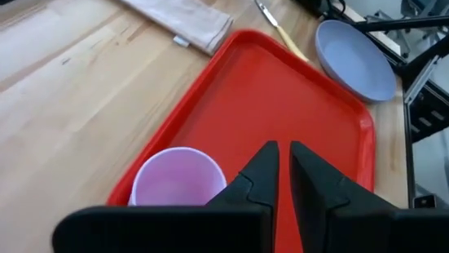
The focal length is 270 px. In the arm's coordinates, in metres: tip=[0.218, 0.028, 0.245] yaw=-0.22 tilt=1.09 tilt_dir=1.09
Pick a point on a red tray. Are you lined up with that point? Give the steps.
Red tray: pixel (259, 99)
Spot straight below the gripper: below the picture
Offset right in the picture ≈ 0.102 m
Offset up in the picture ≈ 0.257 m
Picture right, in the arm's axes = (cos(yaw), sin(yaw)) = (cos(-0.22), sin(-0.22)) = (0.976, -0.218)
Picture up, in the arm's axes = (-sin(yaw), cos(yaw)) = (0.218, 0.976)
Move = offset right × picture right + offset up × picture up = 0.102 × (0.976, -0.218) + 0.257 × (0.218, 0.976) = (0.156, 0.229) m
New position = tip + move = (0.218, 0.028) + (0.156, 0.229) = (0.374, 0.257) m
Length of the move = √(0.156² + 0.229²) = 0.277 m
Lined up (within 0.02 m)? 0.277 ≥ 0.02, so no
